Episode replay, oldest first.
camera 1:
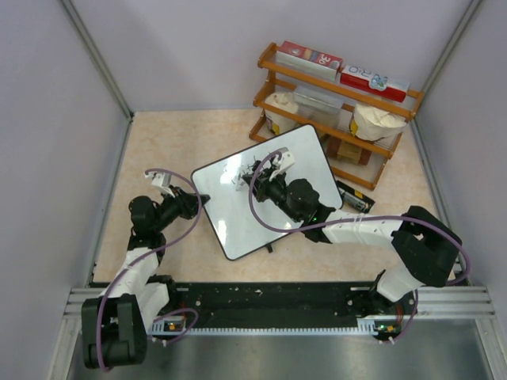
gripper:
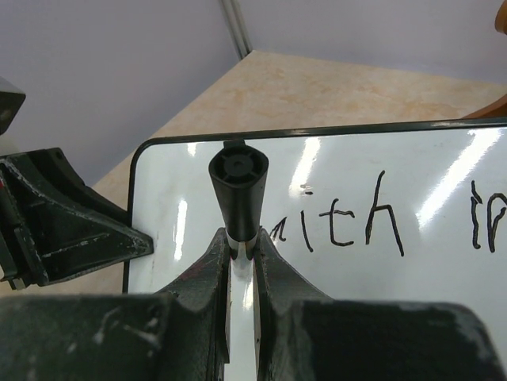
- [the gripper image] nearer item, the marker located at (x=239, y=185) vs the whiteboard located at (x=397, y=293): the marker
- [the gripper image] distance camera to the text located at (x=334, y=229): 20 cm
